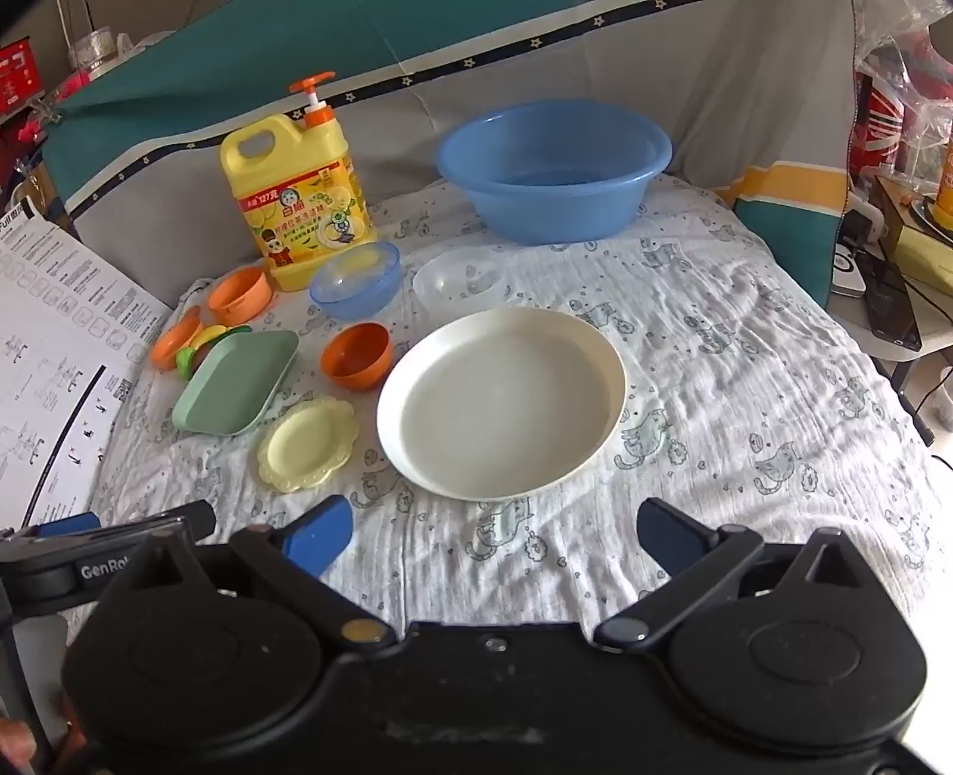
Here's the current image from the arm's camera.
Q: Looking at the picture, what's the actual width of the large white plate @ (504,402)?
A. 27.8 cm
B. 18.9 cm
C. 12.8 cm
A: B
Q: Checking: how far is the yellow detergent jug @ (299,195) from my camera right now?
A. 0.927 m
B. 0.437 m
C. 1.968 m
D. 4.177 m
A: B
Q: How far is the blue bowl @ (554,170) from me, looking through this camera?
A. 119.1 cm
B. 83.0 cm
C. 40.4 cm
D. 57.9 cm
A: D
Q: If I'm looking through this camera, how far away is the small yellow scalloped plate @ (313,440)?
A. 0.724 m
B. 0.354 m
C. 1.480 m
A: B
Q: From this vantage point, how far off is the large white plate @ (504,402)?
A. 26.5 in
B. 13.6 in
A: B
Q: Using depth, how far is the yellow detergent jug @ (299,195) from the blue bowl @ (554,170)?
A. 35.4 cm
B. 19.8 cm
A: A
